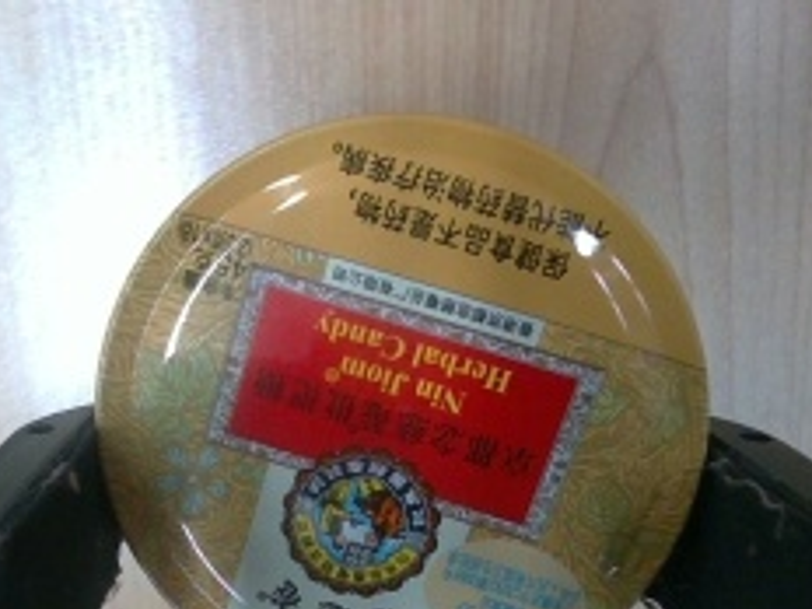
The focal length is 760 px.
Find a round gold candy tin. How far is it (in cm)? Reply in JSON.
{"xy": [404, 379], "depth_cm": 8.1}
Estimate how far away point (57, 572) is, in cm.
7.9
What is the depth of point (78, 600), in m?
0.08
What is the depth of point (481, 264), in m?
0.08
